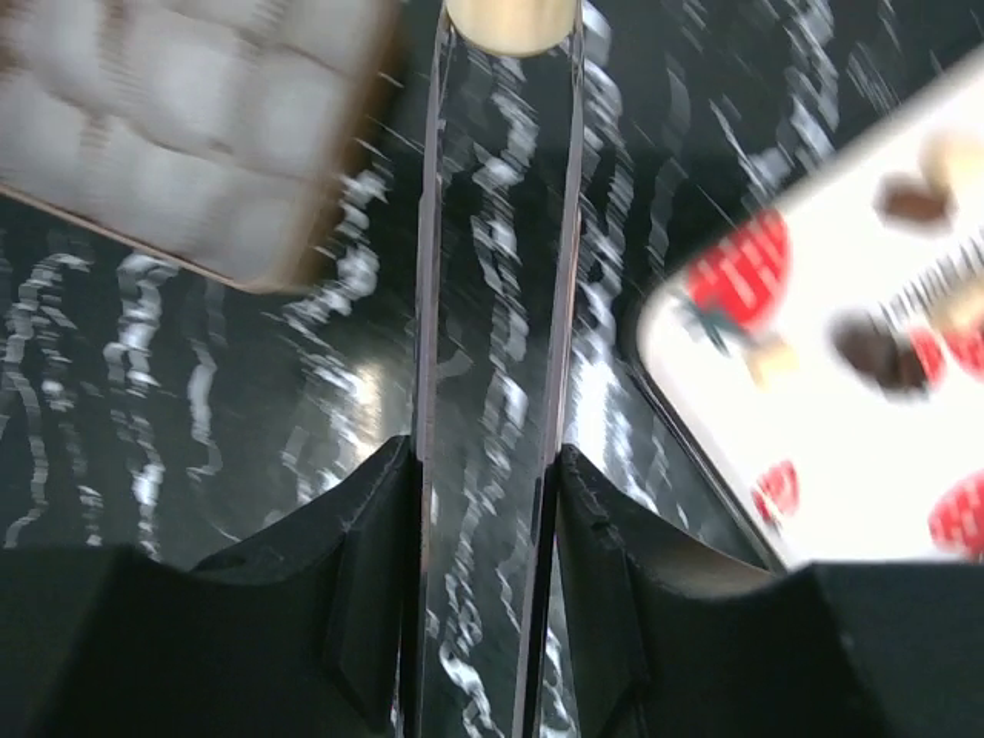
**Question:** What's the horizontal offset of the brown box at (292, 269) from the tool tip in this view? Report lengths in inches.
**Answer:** Left: 4.4 in.

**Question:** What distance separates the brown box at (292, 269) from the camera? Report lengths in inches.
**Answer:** About 13.1 in.

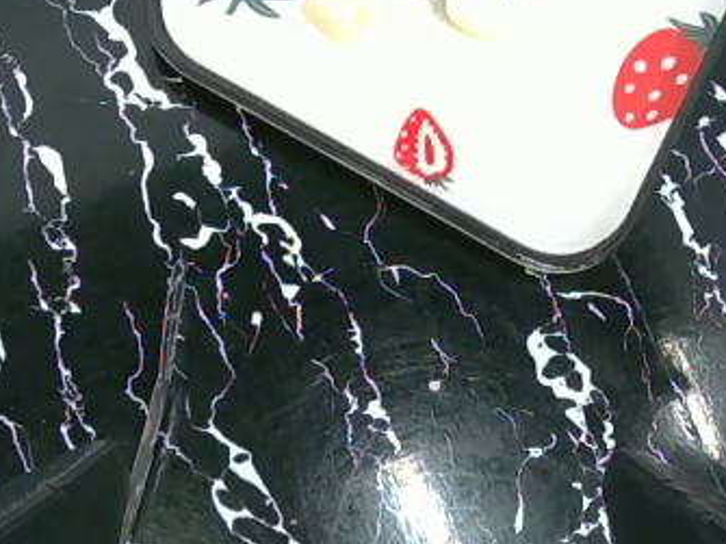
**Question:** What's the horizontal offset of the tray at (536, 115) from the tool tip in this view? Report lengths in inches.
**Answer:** Right: 3.2 in.

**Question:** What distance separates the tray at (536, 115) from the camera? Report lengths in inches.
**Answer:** About 17.1 in.

